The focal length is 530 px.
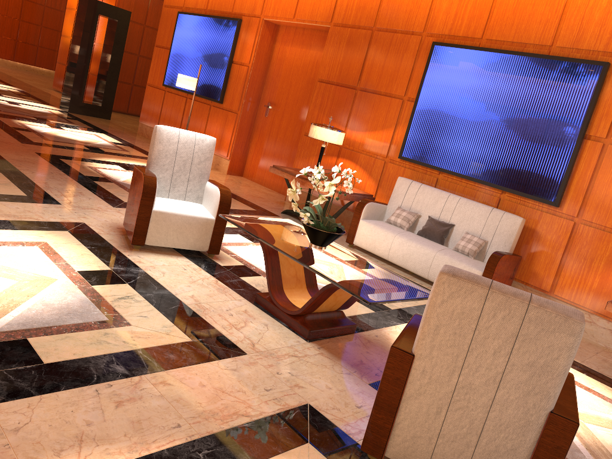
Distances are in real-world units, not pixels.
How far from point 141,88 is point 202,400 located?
44.7ft

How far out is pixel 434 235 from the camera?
5766 millimetres

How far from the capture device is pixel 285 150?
8614 mm

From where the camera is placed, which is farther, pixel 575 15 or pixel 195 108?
pixel 195 108

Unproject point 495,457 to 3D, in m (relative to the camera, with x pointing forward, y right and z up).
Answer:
(2.10, 0.75, -0.99)

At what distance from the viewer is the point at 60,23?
2166 cm

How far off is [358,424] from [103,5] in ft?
37.5

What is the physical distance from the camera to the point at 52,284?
3212mm

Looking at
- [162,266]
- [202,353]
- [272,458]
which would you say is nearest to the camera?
[272,458]

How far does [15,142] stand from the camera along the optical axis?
7.03 m

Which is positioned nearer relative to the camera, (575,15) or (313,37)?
(575,15)

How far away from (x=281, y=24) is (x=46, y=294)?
266 inches

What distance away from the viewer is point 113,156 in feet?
26.1

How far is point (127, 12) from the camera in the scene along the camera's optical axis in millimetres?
11898

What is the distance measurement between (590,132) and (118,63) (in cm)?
1023

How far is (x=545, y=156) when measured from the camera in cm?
540

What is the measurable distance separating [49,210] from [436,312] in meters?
3.75

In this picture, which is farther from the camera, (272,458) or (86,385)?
(86,385)

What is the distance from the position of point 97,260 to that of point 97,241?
1.41 feet

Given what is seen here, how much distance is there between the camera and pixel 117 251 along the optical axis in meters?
4.07

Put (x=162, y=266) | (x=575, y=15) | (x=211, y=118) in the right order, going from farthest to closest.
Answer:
(x=211, y=118)
(x=575, y=15)
(x=162, y=266)

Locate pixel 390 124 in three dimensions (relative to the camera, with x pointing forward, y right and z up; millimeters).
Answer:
(6788, 1084, 1073)

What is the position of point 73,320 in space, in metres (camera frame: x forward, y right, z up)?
(2.86, -1.26, -0.60)
